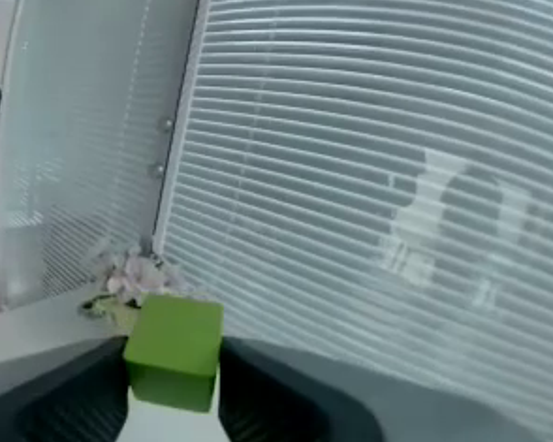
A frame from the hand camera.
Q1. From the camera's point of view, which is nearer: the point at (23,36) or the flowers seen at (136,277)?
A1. The nearer one is the flowers seen at (136,277).

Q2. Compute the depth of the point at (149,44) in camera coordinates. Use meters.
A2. Around 0.529 m.

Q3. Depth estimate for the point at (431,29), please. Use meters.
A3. The point at (431,29) sits about 0.374 m away.

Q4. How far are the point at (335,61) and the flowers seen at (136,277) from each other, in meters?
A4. It's about 0.489 m.

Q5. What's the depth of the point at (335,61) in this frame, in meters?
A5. About 0.430 m.

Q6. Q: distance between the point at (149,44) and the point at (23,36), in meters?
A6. Looks like 0.802 m.

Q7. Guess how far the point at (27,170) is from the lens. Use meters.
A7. Its depth is about 0.770 m.

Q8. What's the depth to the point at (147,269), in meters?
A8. Close to 0.458 m.

